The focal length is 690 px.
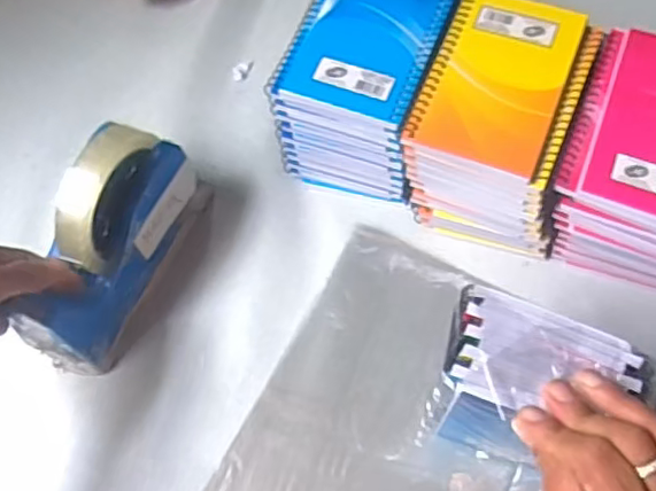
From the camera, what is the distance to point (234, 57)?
1.904 ft

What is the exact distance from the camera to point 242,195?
20.94 inches

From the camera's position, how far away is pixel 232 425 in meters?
0.46

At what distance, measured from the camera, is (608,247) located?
0.45 metres

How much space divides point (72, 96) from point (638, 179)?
0.45 m

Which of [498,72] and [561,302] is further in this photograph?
[561,302]

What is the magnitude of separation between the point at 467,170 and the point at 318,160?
0.13 m

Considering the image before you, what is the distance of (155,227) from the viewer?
476 mm

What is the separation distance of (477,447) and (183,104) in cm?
35.0

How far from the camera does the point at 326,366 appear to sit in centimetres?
47.5

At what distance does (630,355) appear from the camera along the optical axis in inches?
13.19

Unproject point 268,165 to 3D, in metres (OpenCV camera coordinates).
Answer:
(-0.047, -0.063, 0.538)

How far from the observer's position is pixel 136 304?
0.50 metres

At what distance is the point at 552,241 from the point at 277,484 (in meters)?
0.25

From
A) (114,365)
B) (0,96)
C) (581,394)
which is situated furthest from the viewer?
(0,96)

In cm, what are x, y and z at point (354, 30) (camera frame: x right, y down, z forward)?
(1.8, -14.4, 45.7)

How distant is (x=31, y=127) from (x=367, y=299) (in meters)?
0.32

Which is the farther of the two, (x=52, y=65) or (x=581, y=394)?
(x=52, y=65)

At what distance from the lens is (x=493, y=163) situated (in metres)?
0.41

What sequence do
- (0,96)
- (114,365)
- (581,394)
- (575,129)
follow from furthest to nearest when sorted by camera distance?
(0,96)
(114,365)
(575,129)
(581,394)

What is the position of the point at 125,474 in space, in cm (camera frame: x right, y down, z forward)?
(-13.4, 15.2, 45.8)

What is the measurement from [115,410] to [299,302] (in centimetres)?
14.6

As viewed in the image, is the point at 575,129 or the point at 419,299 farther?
the point at 419,299
